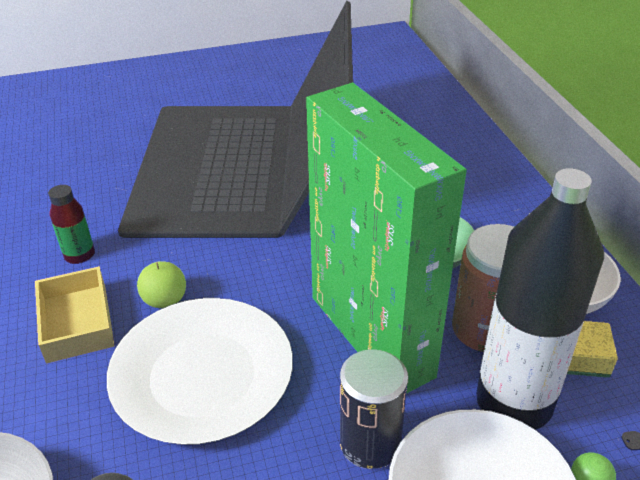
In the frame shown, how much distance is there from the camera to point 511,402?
0.77m

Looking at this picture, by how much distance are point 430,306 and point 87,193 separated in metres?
0.63

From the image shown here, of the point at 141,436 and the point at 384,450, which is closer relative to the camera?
the point at 384,450

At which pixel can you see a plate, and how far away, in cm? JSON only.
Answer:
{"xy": [199, 371], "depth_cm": 85.9}

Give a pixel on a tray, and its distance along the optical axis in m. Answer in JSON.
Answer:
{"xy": [72, 315], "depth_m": 0.933}

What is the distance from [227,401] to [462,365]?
281mm

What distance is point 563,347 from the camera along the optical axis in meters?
0.71

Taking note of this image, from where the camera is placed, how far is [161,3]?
4.686 ft

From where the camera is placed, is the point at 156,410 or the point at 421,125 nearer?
the point at 156,410

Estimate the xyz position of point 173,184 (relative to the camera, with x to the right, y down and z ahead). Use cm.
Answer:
(-22.9, -8.7, 113.0)

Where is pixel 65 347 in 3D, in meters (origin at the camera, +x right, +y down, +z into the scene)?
(-0.307, 0.130, 0.870)

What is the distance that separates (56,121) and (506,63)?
2.635 feet

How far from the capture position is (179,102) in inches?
52.93

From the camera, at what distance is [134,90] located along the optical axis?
138.1 cm

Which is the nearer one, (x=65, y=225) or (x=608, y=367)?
(x=608, y=367)

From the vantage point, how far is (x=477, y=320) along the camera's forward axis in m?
0.84

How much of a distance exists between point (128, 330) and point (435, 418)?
40.5cm

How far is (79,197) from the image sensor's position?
112.8cm

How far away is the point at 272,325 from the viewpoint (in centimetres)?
89.1
